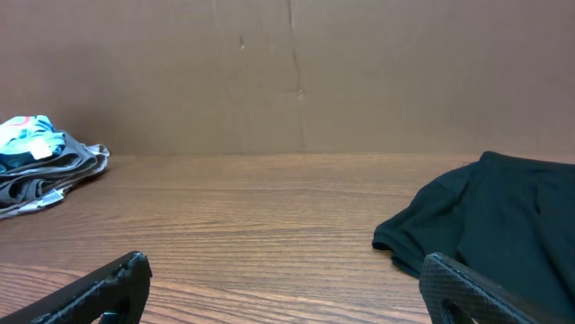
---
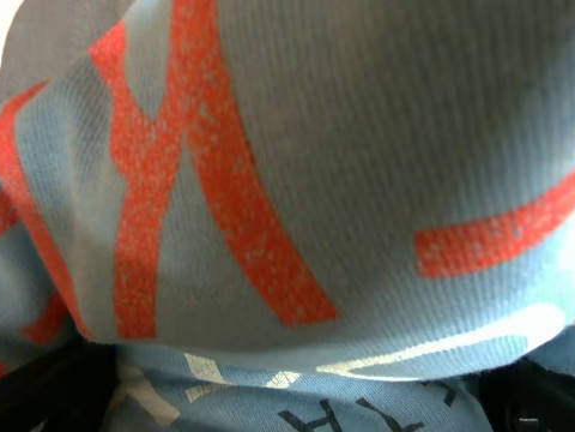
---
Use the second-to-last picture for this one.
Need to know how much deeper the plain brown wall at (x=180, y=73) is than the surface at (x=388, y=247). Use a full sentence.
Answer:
From the viewpoint, the plain brown wall at (x=180, y=73) is farther than the surface at (x=388, y=247) by approximately 26.6 centimetres.
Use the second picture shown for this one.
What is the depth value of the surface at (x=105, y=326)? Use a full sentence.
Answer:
The distance between the camera and the surface at (x=105, y=326) comes out to 7.2 centimetres.
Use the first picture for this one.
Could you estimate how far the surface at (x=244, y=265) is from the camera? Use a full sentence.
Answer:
The distance between the camera and the surface at (x=244, y=265) comes out to 35.8 centimetres.
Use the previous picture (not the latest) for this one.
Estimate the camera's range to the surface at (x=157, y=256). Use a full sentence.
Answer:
The distance between the lens and the surface at (x=157, y=256) is 38.9 centimetres.
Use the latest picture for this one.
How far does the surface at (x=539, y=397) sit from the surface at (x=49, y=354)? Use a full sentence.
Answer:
The vector from the surface at (x=49, y=354) to the surface at (x=539, y=397) has a length of 9.9 centimetres.
